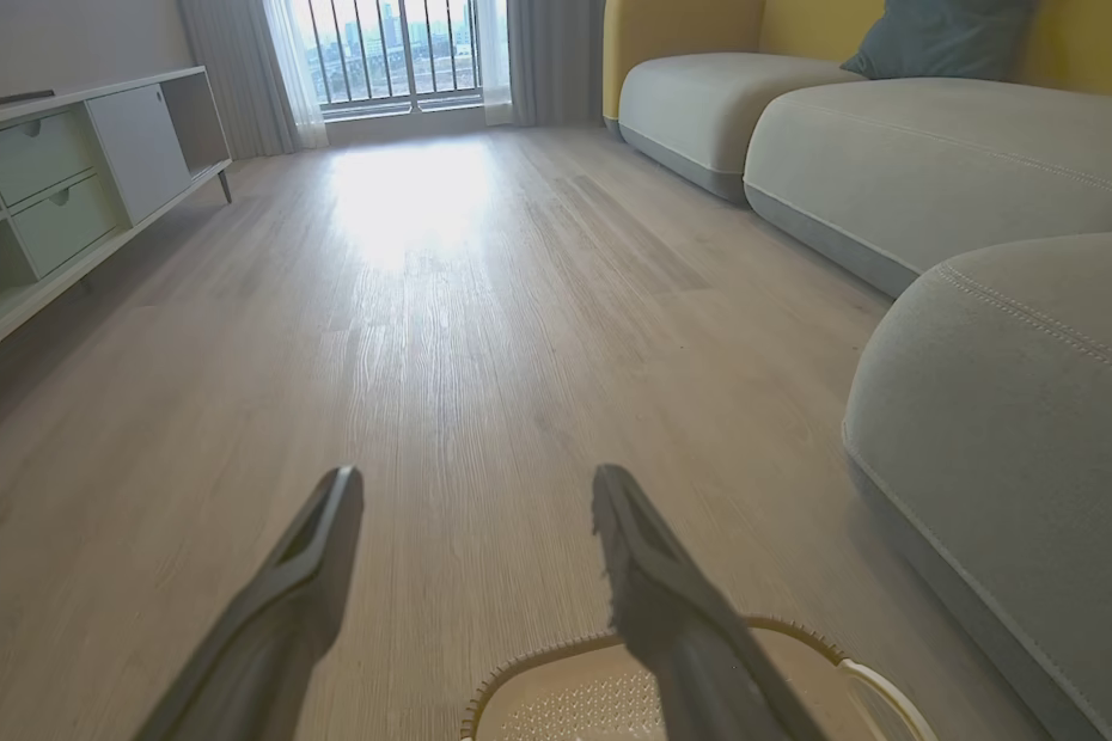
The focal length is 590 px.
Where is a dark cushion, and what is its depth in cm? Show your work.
Pixel: (940, 36)
Opposite edges: (862, 40), (1025, 40)
Size in the image = 1025 - 862 = 163 px
Real size ~ 38.1 cm
Depth = focal length * real size / size in the image = 590 * 38.1 / 163 = 137.9 cm
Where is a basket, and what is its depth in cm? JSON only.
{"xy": [523, 740], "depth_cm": 47.0}
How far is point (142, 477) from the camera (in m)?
0.93
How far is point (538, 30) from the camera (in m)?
3.06
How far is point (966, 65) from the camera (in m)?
1.36
